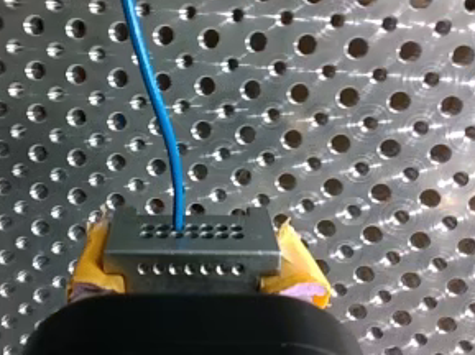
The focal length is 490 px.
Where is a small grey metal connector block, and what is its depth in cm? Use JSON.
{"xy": [212, 258], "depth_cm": 11.6}
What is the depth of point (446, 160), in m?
0.21
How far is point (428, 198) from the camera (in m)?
0.21
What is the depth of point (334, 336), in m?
0.08
